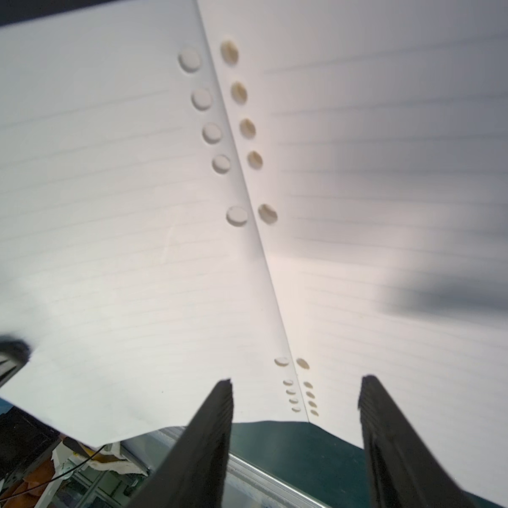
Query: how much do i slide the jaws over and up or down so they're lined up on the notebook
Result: 0.0 inches to the right; 2.2 inches up
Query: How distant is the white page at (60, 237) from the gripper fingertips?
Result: 4.3 inches
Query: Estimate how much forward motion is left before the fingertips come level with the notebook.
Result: 1.3 inches
